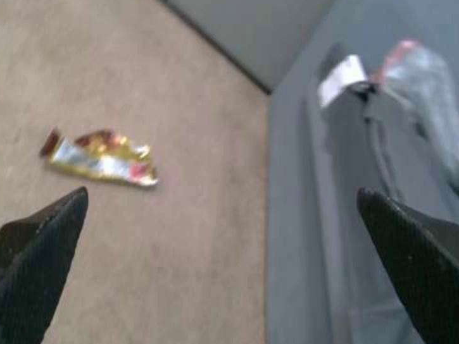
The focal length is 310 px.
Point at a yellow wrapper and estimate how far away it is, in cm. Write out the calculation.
Position in the image: (100, 159)
Endpoints: (43, 146), (153, 162)
Size in the image = √((153 - 43)² + (162 - 146)²) = 111 px
Physical size ≈ 21.0 cm
Distance from the camera = focal length · physical size / size in the image = 310 · 21.0 / 111 = 58.6 cm
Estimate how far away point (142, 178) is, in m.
0.634
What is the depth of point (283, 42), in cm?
104.2
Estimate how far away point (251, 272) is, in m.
0.693
